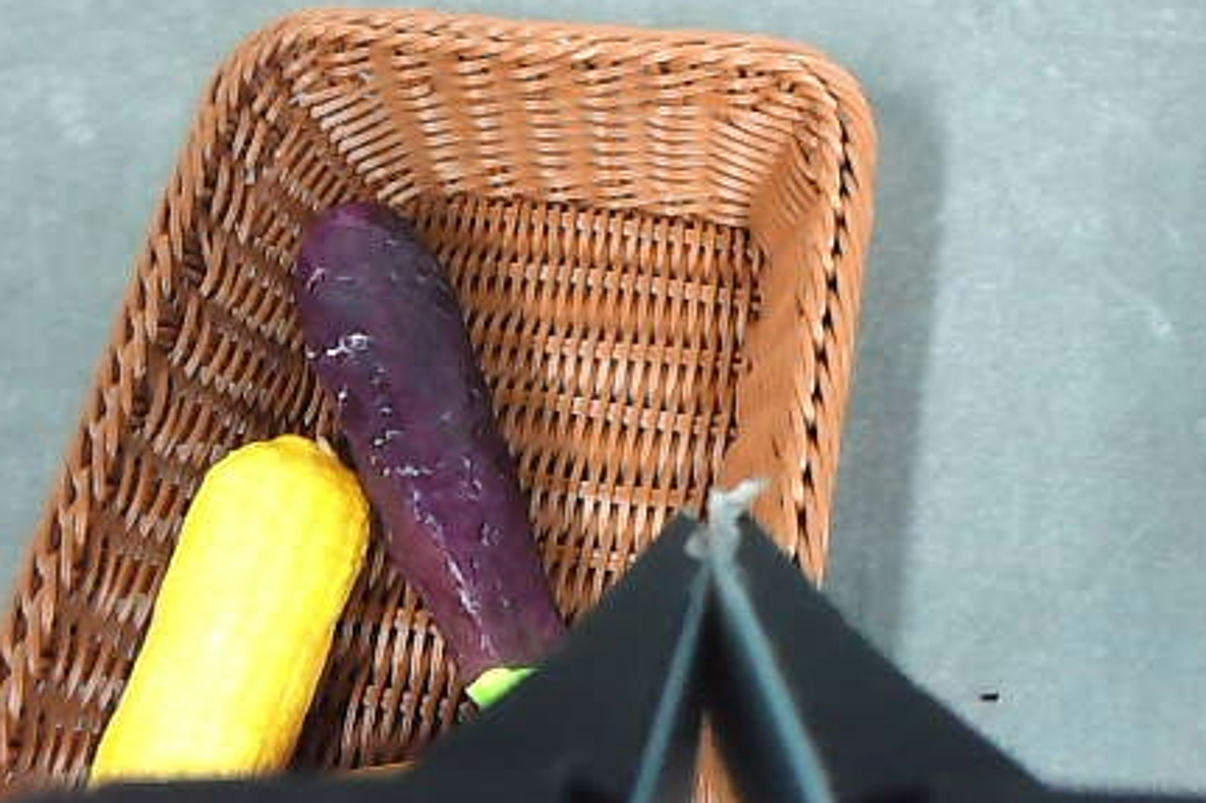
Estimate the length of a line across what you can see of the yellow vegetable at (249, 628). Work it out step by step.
Real size ~ 4.4 cm
Endpoints: (159, 594), (326, 658)
Apparent size = sqrt((326 - 159)**2 + (658 - 594)**2) = 179 px
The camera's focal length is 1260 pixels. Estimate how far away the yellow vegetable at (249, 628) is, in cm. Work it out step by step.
Distance = focal length * real size / apparent size = 1260 * 4.4 / 179 = 31.0 cm
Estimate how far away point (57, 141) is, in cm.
44.1
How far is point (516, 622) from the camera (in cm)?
31.5
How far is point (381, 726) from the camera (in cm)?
33.4
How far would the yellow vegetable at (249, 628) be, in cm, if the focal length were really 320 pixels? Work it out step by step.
Distance = focal length * real size / apparent size = 320 * 4.4 / 179 = 7.9 cm
